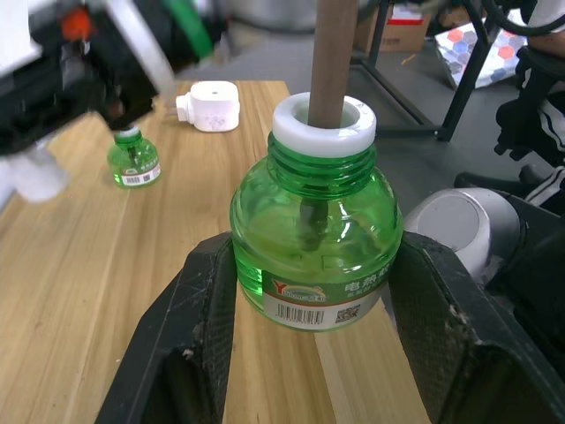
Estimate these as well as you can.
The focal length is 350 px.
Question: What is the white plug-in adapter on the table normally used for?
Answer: It is normally used to supply power to electronic devices or charge them from a wall socket.

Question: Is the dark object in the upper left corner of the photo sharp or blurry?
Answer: It is blurry and out of focus.

Question: Which is more close to camera, the spot at pixel [201, 189] or the green liquid bottle located at [316, 266]?
Answer: the green liquid bottle located at [316, 266]

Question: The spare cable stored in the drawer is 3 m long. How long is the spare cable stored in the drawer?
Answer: 3 m

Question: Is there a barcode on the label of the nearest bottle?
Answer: Yes, there is.

